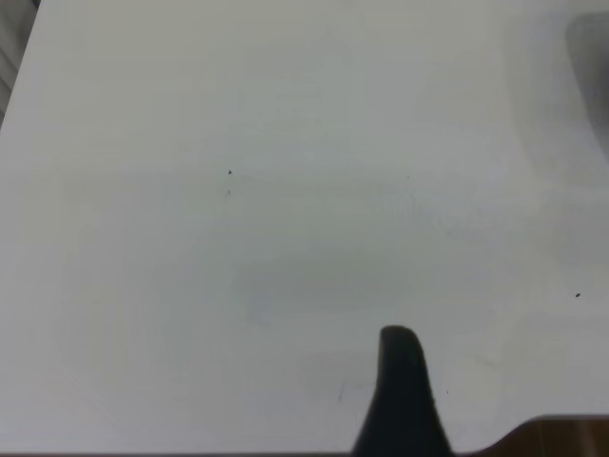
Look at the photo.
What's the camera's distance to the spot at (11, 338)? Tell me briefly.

It's 43.6 cm away.

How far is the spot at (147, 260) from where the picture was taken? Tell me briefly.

About 46.4 cm from the camera.

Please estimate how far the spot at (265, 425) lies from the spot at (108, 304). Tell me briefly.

I get 15.1 cm.

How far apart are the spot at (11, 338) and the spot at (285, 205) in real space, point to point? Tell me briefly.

Approximately 23.0 cm.

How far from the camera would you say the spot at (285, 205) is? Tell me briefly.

The spot at (285, 205) sits about 48.6 cm away.

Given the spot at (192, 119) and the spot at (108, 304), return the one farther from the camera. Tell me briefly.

The spot at (192, 119).

